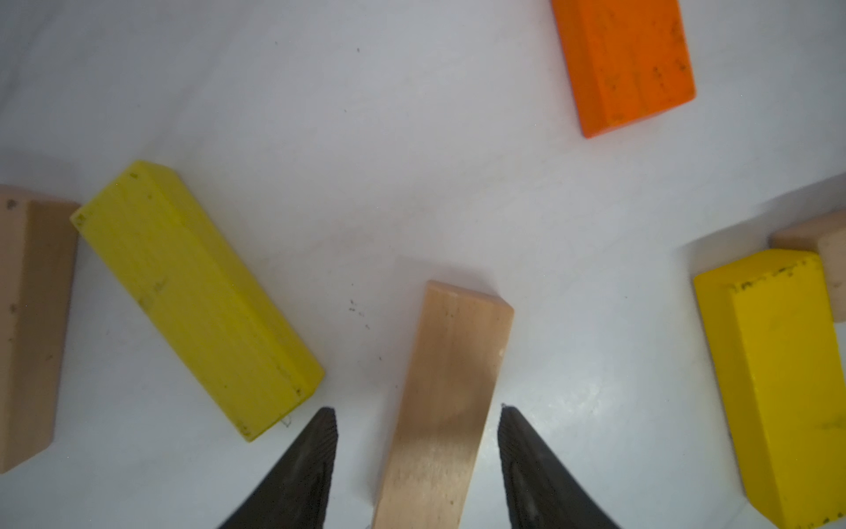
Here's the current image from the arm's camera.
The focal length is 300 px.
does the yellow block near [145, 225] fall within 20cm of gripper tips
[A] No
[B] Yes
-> B
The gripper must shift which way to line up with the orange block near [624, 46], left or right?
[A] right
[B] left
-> A
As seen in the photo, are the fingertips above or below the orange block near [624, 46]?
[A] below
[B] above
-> A
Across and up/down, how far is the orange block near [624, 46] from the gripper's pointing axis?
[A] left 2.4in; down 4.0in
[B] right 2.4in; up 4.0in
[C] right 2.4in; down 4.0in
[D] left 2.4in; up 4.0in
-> B
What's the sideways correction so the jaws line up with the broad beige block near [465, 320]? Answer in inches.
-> Right 0.6in.
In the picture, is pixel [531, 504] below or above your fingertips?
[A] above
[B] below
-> B
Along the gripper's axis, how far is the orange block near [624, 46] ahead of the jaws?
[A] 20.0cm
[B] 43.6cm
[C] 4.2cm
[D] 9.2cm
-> C
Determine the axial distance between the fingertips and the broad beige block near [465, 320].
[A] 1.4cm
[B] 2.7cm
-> A
